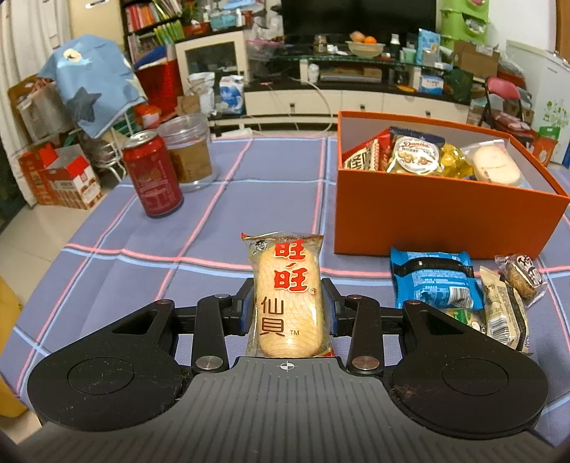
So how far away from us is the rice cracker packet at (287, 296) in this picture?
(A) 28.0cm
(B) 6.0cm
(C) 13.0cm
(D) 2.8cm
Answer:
(C)
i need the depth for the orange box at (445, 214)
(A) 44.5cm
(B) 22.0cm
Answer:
(B)
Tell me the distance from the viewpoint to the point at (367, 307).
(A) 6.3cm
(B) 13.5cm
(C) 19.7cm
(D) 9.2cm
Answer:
(D)
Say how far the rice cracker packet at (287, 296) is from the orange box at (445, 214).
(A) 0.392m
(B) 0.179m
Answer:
(B)
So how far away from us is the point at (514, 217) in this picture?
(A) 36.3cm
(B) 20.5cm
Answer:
(B)
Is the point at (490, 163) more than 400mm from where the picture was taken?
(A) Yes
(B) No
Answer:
(B)
